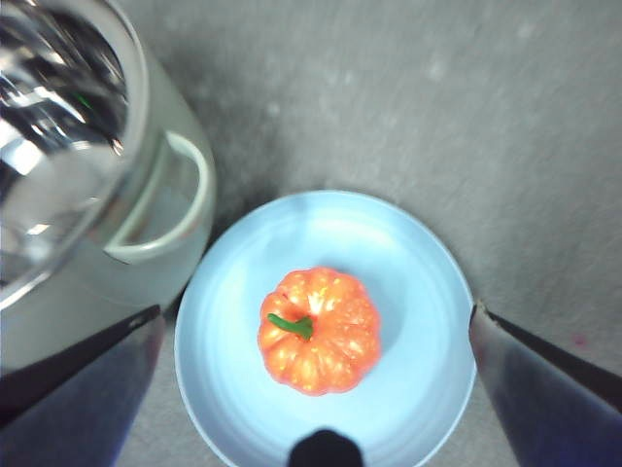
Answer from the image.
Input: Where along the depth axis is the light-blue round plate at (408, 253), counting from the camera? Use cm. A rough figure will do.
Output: 32cm
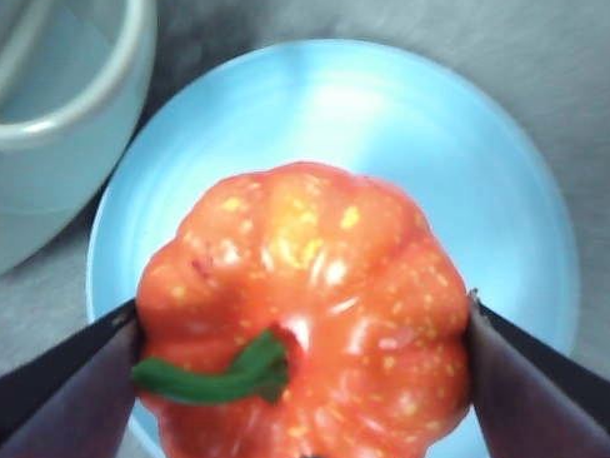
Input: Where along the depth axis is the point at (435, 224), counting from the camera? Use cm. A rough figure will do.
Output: 26cm
